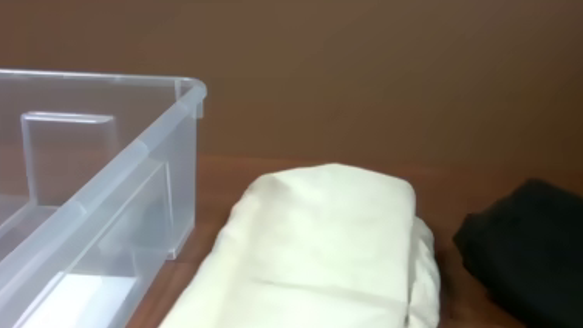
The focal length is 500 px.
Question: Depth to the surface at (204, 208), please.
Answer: It's roughly 516 mm from the lens.

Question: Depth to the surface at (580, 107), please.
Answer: It's roughly 566 mm from the lens.

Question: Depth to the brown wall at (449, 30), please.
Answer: It's roughly 545 mm from the lens.

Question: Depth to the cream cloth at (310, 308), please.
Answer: It's roughly 317 mm from the lens.

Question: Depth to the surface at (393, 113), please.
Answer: It's roughly 594 mm from the lens.

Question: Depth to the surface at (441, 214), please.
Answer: It's roughly 506 mm from the lens.

